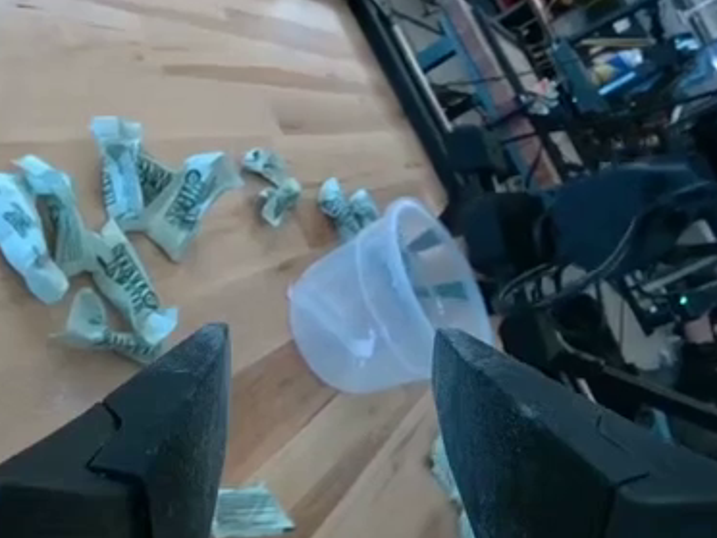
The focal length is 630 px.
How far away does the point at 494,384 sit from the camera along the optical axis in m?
0.089

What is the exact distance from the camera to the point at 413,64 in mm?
845

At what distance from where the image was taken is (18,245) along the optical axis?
0.731ft

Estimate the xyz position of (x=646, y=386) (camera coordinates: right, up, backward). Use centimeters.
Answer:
(32.9, -13.5, -76.7)

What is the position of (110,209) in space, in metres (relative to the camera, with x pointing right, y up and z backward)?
(-0.116, 0.028, -0.280)

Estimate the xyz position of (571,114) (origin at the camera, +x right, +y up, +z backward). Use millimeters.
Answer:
(671, 494, -2069)

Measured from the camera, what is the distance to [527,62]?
231.3 centimetres

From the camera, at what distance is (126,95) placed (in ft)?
1.082

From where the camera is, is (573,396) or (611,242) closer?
(573,396)

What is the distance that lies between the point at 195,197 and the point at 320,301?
9.6 cm

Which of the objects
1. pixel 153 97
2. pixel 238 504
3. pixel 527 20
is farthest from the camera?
pixel 527 20

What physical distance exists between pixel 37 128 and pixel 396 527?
0.962 feet

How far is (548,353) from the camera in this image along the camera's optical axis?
2.580ft

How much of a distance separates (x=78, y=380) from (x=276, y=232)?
18.9cm

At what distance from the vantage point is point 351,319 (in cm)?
34.3

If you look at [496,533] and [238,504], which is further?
[238,504]

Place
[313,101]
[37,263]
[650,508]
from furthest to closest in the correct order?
[313,101], [37,263], [650,508]

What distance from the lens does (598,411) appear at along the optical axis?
79 millimetres

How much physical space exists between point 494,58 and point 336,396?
1662mm

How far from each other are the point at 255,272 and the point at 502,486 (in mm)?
285

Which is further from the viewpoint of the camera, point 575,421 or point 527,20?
point 527,20

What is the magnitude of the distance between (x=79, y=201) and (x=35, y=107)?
49mm

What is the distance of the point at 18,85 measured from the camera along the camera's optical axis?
0.267m
